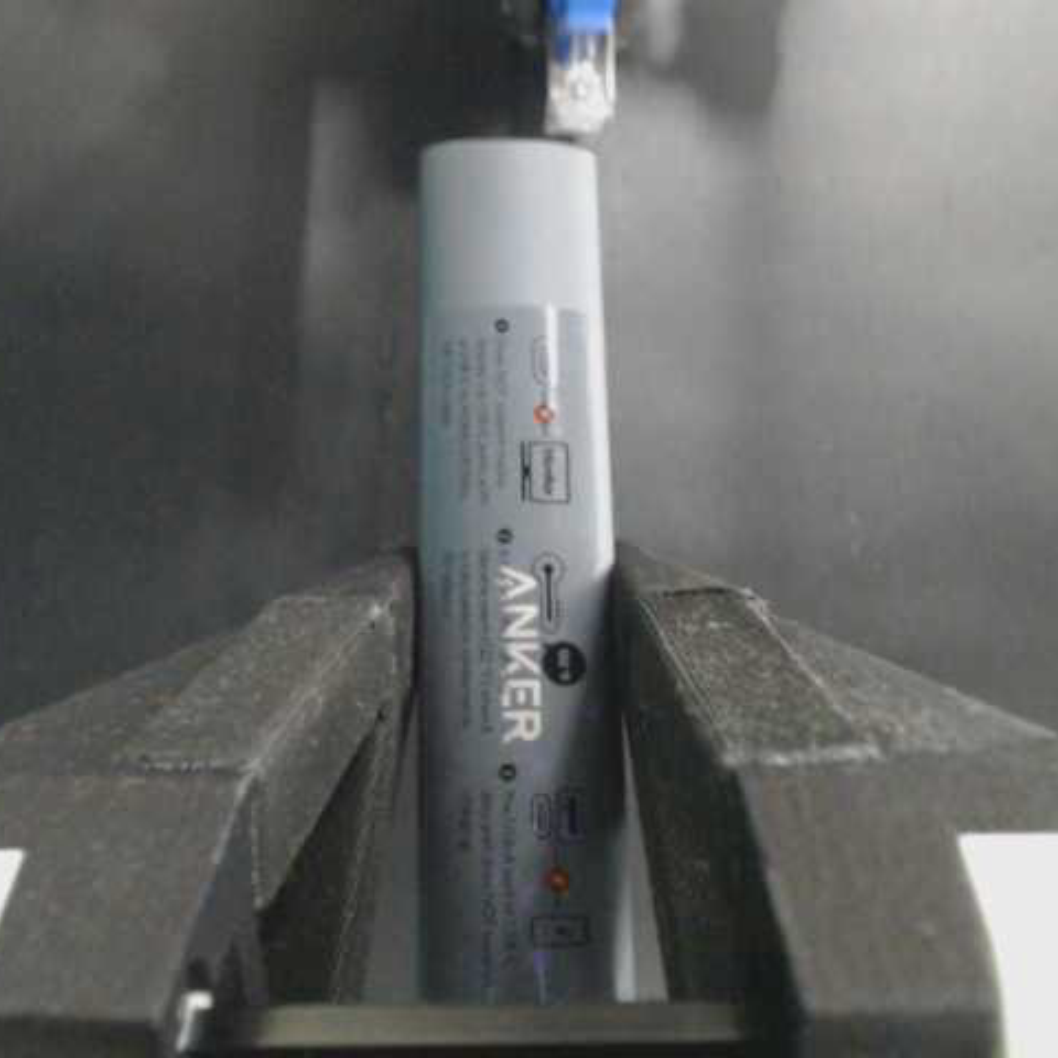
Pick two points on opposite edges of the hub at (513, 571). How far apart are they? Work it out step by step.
Actual span ~ 2.1 cm
Endpoints: (418, 572), (610, 570)
Apparent span = sqrt((610 - 418)**2 + (572 - 570)**2) = 192 px
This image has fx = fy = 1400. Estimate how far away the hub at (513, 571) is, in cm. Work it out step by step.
Depth = focal length * actual span / apparent span = 1400 * 2.1 / 192 = 15.3 cm
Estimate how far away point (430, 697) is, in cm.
15.2
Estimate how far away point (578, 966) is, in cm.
14.5
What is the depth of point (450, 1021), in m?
0.082
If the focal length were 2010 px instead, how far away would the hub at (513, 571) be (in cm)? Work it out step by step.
Depth = focal length * actual span / apparent span = 2010 * 2.1 / 192 = 22.0 cm
